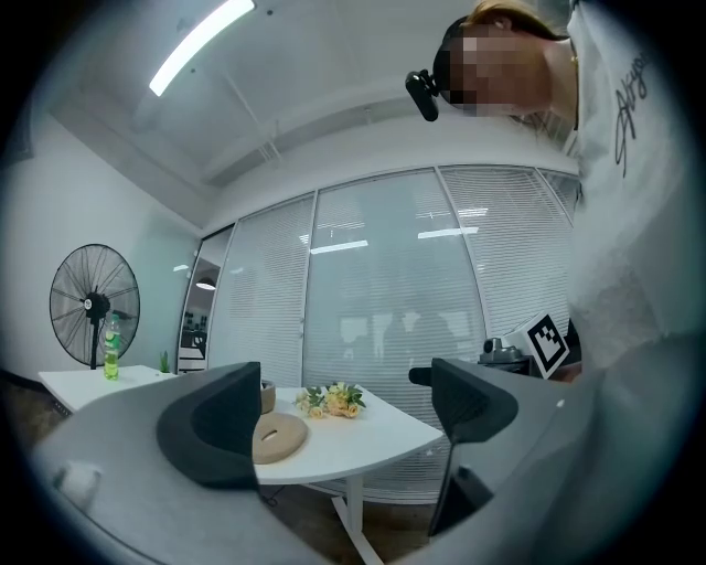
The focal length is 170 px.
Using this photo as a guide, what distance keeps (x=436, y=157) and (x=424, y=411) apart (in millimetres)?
1941

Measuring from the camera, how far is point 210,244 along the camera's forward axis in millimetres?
2042

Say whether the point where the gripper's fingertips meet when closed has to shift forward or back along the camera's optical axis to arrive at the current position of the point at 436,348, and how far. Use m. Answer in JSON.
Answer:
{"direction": "forward", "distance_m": 0.687}

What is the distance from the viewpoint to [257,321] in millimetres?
1177

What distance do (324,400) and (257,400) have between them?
54.3cm

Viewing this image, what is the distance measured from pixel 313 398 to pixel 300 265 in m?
0.934

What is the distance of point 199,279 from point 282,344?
2.317 metres

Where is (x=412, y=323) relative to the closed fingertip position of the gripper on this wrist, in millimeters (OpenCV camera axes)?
(314, 185, 765)

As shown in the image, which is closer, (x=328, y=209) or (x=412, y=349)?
(x=412, y=349)

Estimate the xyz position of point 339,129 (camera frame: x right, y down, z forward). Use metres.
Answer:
(-0.199, -2.077, 1.809)

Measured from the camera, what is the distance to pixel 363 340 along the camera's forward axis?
91.8cm

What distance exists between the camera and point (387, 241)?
3.556 feet

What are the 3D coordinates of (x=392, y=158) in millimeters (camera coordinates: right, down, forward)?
(366, -1170, 1355)

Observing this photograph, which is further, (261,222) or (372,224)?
(261,222)

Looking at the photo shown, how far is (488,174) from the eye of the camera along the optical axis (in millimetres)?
1050

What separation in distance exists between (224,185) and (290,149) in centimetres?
147.6

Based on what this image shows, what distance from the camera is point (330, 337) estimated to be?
0.977 meters

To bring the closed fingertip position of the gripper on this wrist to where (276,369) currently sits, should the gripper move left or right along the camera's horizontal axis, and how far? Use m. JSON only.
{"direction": "left", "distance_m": 0.537}

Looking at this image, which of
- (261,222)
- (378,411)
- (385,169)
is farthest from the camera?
(261,222)

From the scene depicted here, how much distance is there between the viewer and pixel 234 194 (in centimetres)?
204.0

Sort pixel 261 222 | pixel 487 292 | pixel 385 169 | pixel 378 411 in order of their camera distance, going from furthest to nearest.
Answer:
pixel 261 222 > pixel 385 169 > pixel 487 292 > pixel 378 411

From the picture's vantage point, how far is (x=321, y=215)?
4.392 ft

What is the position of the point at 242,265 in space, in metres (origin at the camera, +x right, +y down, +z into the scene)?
(-1.099, -0.152, 1.456)

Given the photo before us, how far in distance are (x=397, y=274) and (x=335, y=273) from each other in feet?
1.332

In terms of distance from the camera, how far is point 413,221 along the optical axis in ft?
3.548

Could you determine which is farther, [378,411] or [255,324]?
[255,324]

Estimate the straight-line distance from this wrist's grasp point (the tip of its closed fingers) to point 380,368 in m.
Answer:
0.859
